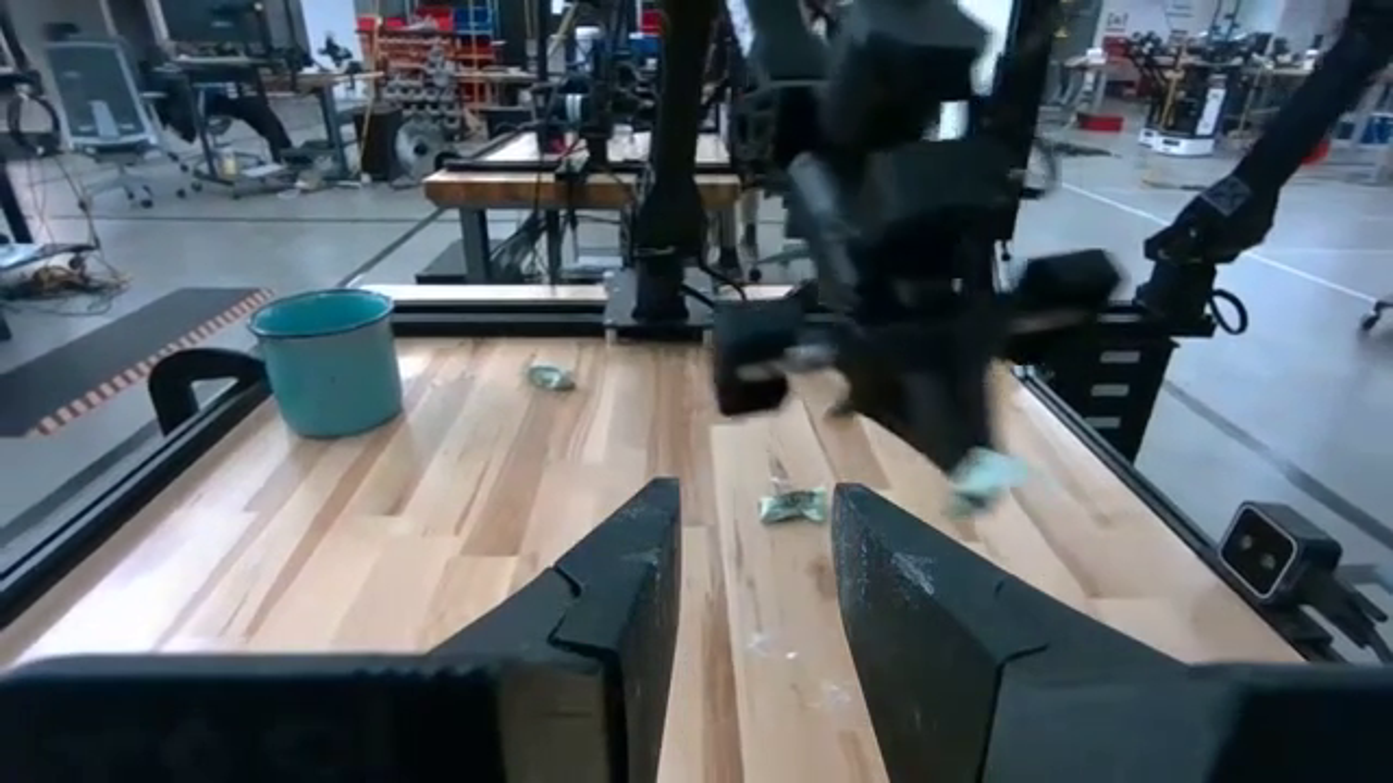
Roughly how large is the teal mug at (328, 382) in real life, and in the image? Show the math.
Actual size ≈ 13.0 cm
Edges: (317, 291), (336, 436)
Size in the image = √((336 - 317)² + (436 - 291)²) = 146 px
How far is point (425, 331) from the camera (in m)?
0.794
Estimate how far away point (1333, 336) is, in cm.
301.5
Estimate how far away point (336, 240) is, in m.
4.172
